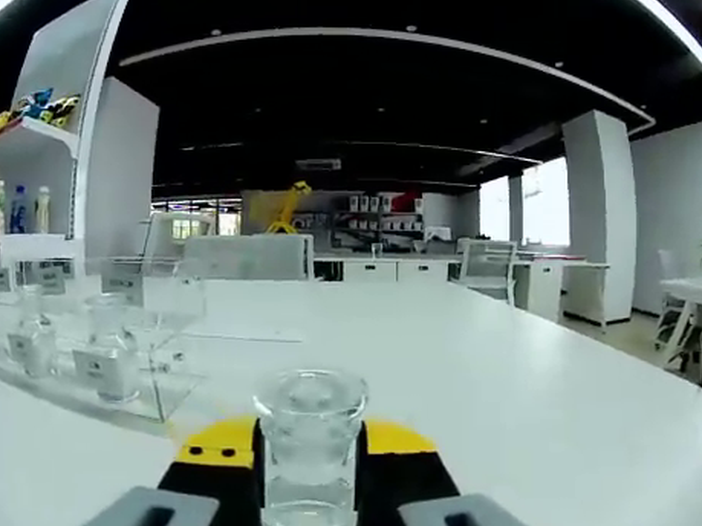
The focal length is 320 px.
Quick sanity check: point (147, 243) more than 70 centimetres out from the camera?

Yes

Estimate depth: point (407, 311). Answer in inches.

25.4

